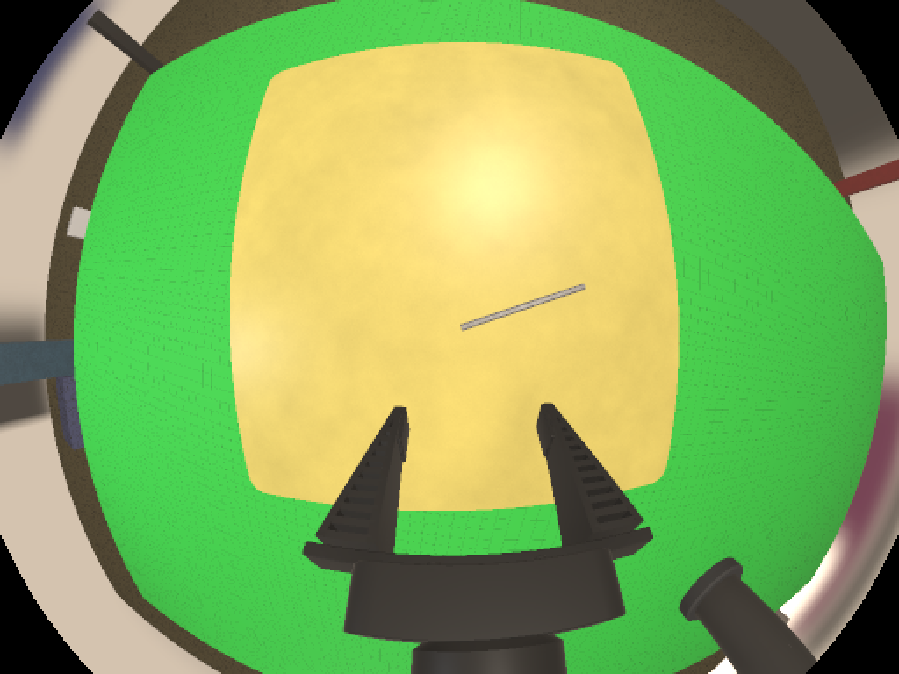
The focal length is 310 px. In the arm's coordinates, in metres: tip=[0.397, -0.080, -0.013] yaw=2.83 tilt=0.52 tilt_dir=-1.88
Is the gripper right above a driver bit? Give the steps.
Driver bit: pixel (522, 308)
Where the gripper would land: (471, 407)
Error right in the image ≈ 0.029 m
Error up in the image ≈ 0.057 m
Image right, in the arm's axes = (cos(yaw), sin(yaw)) = (cos(2.83), sin(2.83)) = (-0.952, 0.307)
Image up, in the arm's axes = (-sin(yaw), cos(yaw)) = (-0.307, -0.952)
Move = error right * image right + error up * image up = 0.029 * (-0.952, 0.307) + 0.057 * (-0.307, -0.952) = (-0.045, -0.045) m
Goal = tip + move = (0.397, -0.080) + (-0.045, -0.045) = (0.352, -0.125) m
Length of the move = sqrt((-0.045)^2 + (-0.045)^2) = 0.064 m
Lined up (within 0.02 m)? 0.064 >= 0.02, so no
